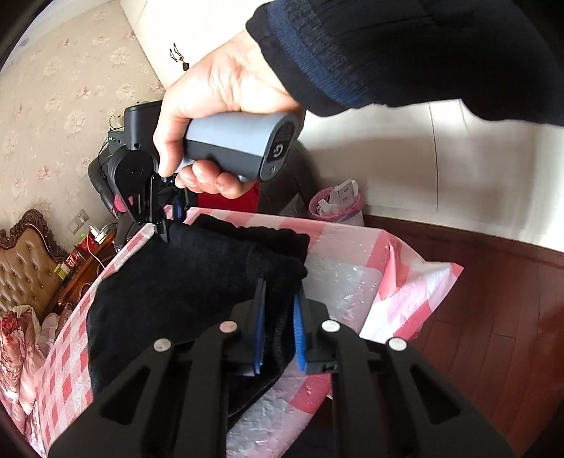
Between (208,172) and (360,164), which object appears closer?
(208,172)

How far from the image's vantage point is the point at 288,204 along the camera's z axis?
910 mm

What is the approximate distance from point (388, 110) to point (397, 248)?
0.678 metres

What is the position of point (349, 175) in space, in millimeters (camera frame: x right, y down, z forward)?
(302, -259, 920)

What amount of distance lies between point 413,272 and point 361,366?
0.451 ft

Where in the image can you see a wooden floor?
(494, 317)

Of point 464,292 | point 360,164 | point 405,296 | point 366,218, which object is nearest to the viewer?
point 405,296

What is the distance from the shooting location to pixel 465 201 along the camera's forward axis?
602 mm

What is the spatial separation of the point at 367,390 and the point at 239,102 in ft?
0.422

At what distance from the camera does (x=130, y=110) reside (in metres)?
0.116

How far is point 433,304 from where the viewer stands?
6.74 inches

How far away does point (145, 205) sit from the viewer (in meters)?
0.203

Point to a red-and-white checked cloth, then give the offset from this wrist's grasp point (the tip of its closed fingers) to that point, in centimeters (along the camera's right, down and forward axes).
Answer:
[356, 278], offset (5.0, -0.4, 0.7)

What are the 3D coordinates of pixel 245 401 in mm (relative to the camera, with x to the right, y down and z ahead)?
(-20, 93, 93)

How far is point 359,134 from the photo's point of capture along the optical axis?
748 millimetres

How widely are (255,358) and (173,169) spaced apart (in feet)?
0.393

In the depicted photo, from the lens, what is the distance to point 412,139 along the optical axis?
0.618m

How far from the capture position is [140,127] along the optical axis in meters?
0.128

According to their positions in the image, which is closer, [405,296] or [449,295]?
[405,296]
